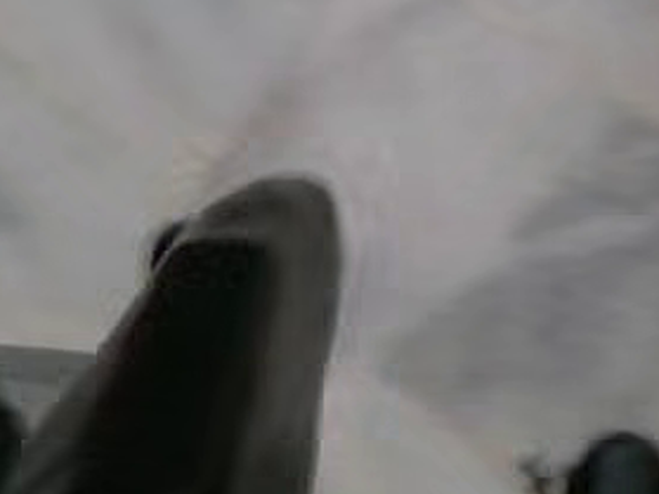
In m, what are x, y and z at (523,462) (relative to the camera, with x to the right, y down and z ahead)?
(0.128, 0.140, 0.641)

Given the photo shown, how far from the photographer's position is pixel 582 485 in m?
0.523

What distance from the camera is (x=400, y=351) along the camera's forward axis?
664 millimetres

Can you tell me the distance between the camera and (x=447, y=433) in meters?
0.658

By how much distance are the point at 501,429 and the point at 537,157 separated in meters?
0.183

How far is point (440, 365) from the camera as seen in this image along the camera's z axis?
65.7 cm

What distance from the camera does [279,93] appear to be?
679 millimetres

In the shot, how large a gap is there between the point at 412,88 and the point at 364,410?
224 mm

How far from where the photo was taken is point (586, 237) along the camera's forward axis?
620 millimetres

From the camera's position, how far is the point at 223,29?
0.696 metres

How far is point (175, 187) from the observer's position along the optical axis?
713 millimetres

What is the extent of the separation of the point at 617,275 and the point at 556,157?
8.7 cm

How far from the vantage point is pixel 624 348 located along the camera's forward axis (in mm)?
615

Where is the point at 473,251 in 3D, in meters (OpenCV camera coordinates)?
(0.097, 0.002, 0.645)

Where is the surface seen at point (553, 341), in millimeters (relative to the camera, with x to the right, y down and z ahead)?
(147, 61, 629)
